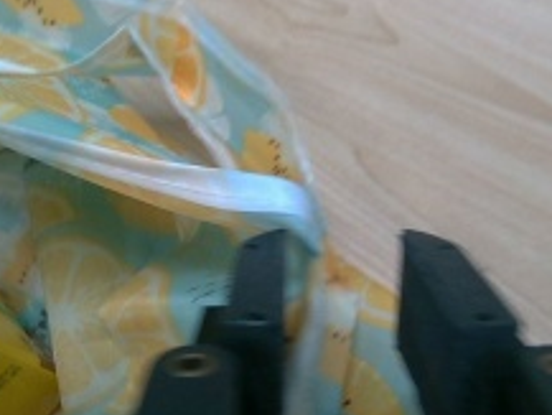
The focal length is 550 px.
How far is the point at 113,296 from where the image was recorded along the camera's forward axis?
145 mm

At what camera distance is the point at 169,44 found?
0.621 ft

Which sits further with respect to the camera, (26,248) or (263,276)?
(26,248)

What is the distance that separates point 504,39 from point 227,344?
0.577 feet

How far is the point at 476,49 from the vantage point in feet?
0.662

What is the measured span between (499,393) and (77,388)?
3.89 inches

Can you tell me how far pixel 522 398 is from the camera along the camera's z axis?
6.6 cm

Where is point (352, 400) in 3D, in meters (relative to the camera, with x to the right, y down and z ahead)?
(0.017, 0.042, 0.118)

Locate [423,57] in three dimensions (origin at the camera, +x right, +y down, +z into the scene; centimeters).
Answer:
(5.4, -5.4, 20.3)

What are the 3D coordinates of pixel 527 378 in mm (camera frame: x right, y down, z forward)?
(31, 21, 66)

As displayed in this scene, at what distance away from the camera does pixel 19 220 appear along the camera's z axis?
0.578ft

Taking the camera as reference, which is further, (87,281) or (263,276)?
(87,281)

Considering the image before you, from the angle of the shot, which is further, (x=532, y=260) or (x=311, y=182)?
(x=311, y=182)

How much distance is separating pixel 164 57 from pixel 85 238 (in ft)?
0.219

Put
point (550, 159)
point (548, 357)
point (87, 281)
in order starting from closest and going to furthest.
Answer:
point (548, 357)
point (87, 281)
point (550, 159)

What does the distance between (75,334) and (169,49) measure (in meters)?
0.099

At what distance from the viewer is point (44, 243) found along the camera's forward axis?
164 mm

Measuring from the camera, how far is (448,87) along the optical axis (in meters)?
0.195

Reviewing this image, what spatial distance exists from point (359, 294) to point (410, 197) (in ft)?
0.149

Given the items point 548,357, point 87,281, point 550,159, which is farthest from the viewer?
point 550,159

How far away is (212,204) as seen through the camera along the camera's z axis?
0.129 meters

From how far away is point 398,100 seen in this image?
195 millimetres
